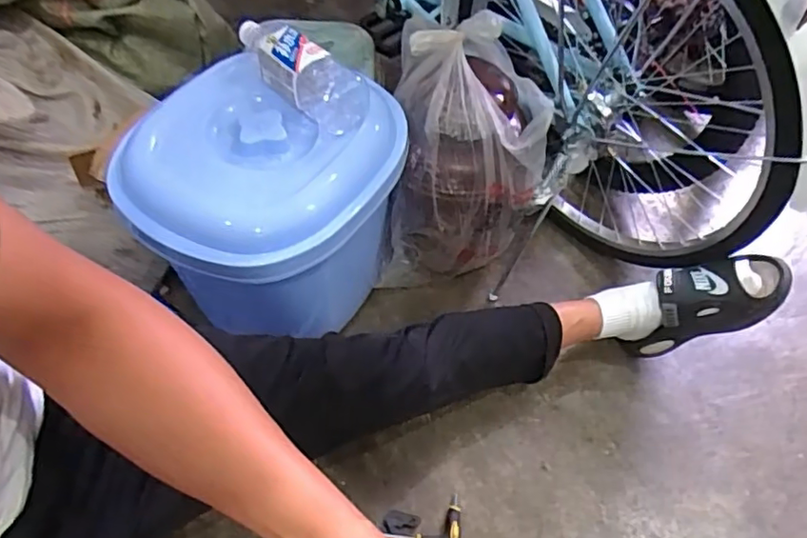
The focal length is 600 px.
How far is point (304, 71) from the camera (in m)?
0.730
